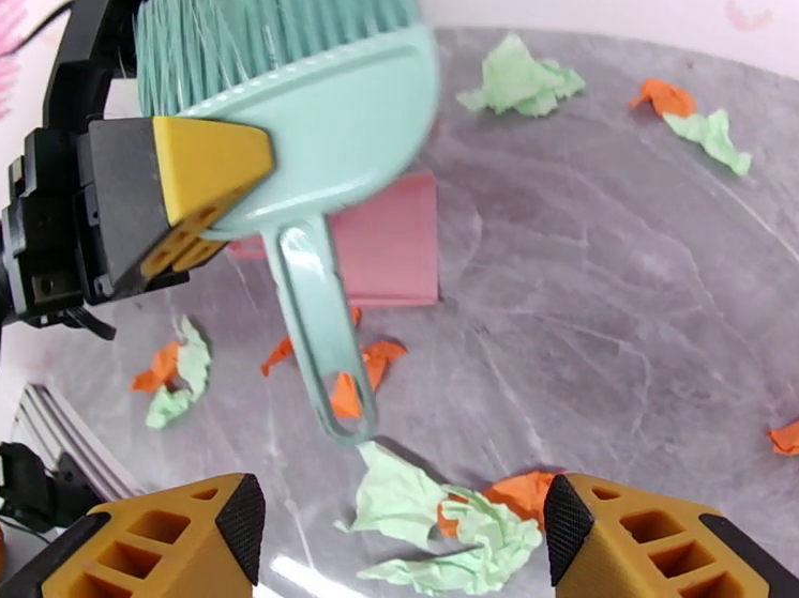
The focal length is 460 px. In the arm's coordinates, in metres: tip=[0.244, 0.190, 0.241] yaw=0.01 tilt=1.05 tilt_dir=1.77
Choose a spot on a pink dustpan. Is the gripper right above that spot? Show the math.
Pink dustpan: at (390, 241)
Spot straight below the gripper: (509, 507)
Error right in the picture: about -0.090 m
Error up in the picture: about 0.243 m
Picture right, in the arm's axes = (cos(yaw), sin(yaw)) = (cos(0.01), sin(0.01)) = (1.000, 0.010)
Picture up, in the arm's axes = (-sin(yaw), cos(yaw)) = (-0.010, 1.000)
Move = error right * picture right + error up * picture up = -0.090 * (1.000, 0.010) + 0.243 * (-0.010, 1.000) = (-0.092, 0.242) m
Target = tip + move = (0.244, 0.190) + (-0.092, 0.242) = (0.152, 0.432) m
Distance to move = sqrt((-0.092)^2 + 0.242^2) = 0.259 m
Lined up (within 0.02 m)? 0.259 >= 0.02, so no
